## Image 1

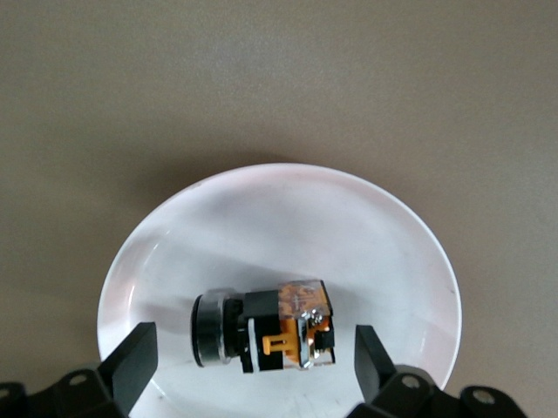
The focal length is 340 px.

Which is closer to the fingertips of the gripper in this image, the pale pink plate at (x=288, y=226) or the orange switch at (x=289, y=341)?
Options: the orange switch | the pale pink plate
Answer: the orange switch
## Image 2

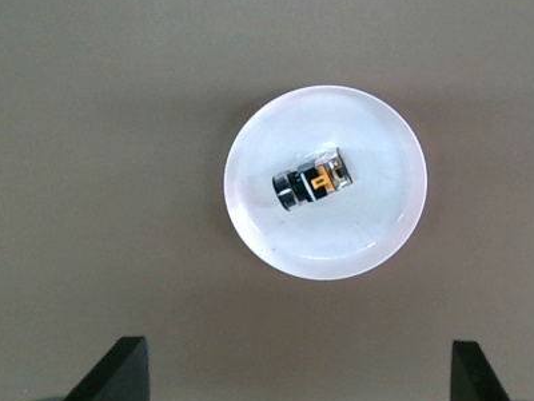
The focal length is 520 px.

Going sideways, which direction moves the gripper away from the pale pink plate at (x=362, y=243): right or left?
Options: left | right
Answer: left
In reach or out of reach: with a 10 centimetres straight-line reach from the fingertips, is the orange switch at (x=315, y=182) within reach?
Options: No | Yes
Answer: No
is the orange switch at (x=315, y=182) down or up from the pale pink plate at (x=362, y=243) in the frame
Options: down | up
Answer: up
